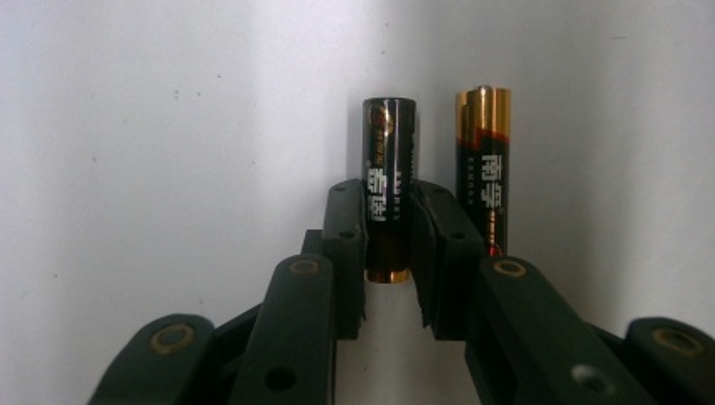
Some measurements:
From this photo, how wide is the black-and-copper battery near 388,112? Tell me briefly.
The span of the black-and-copper battery near 388,112 from edge to edge is 10 millimeters.
